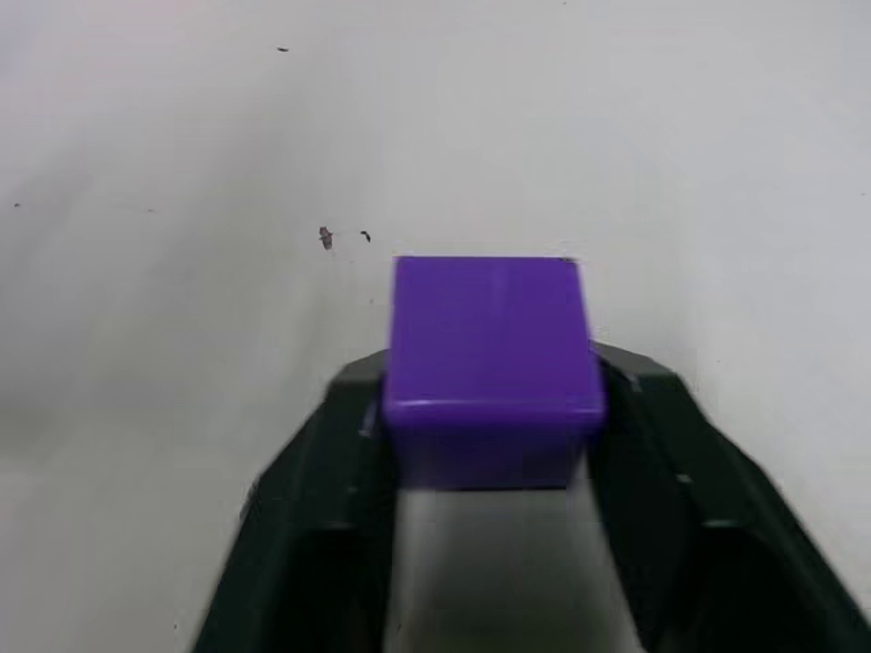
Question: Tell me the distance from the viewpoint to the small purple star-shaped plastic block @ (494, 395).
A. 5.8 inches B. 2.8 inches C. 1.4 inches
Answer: B

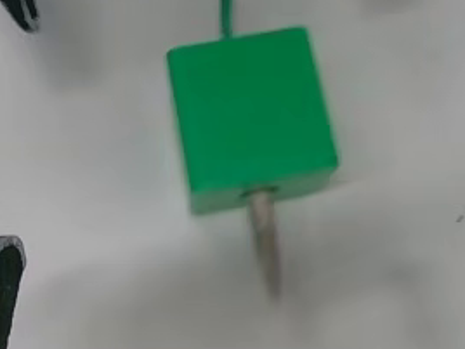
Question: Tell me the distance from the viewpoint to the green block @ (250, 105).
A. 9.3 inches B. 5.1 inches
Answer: B

